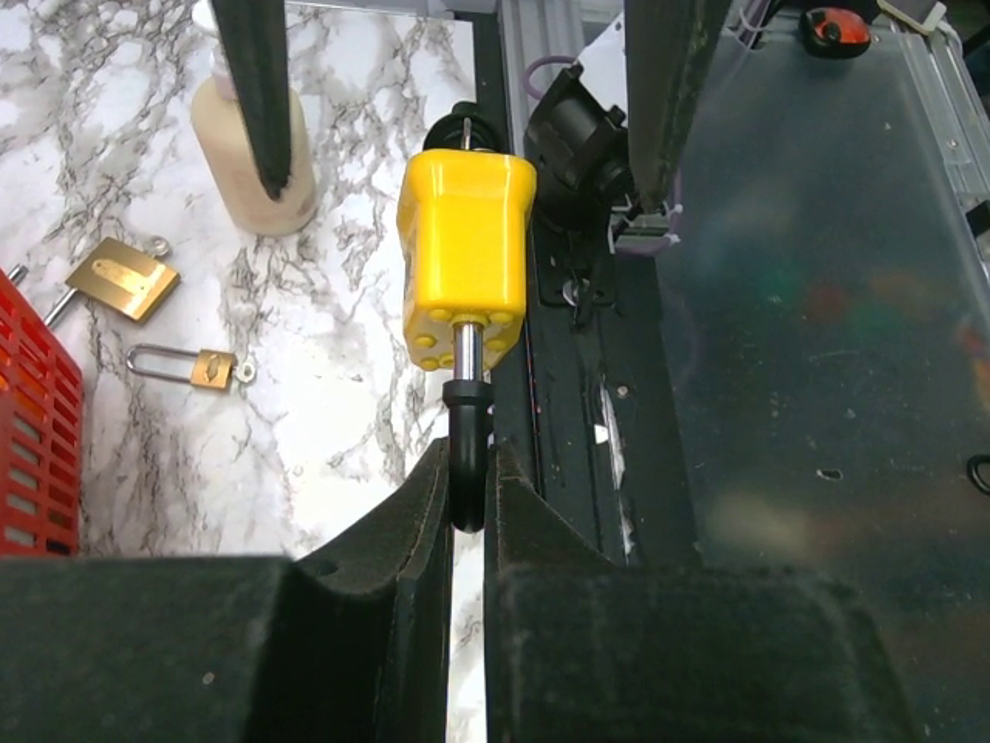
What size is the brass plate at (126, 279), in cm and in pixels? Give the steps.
Real span ≈ 6.9 cm
Edges: (86, 259), (163, 299)
Span in pixels = √((163 - 86)² + (299 - 259)²) = 87 px
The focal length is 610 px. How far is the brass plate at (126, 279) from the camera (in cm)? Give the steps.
Depth = focal length · real span / span in pixels = 610 · 6.9 / 87 = 48.4 cm
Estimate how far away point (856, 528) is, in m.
0.513
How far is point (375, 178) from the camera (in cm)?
56.0
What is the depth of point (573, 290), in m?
0.544
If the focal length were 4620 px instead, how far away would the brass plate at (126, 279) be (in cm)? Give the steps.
Depth = focal length · real span / span in pixels = 4620 · 6.9 / 87 = 366.4 cm
